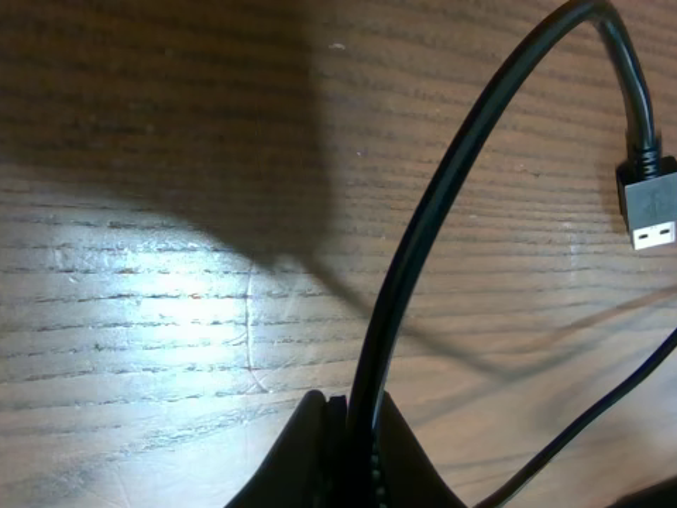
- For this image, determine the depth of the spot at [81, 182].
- 8 cm.
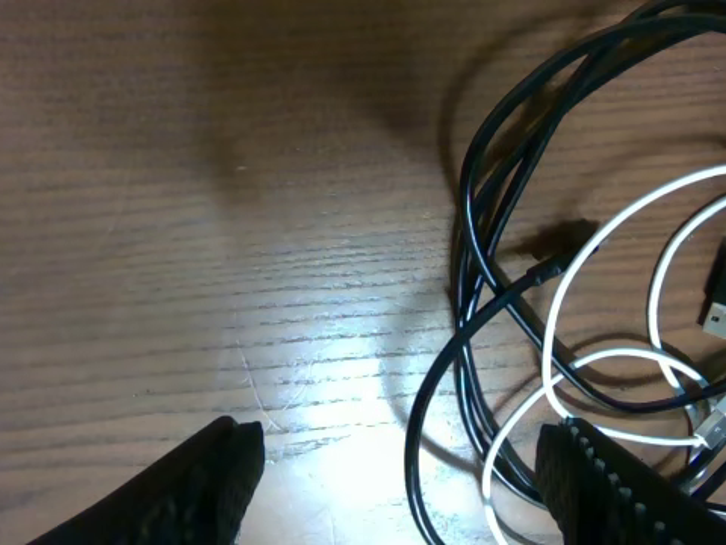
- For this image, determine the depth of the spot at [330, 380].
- 17 cm.
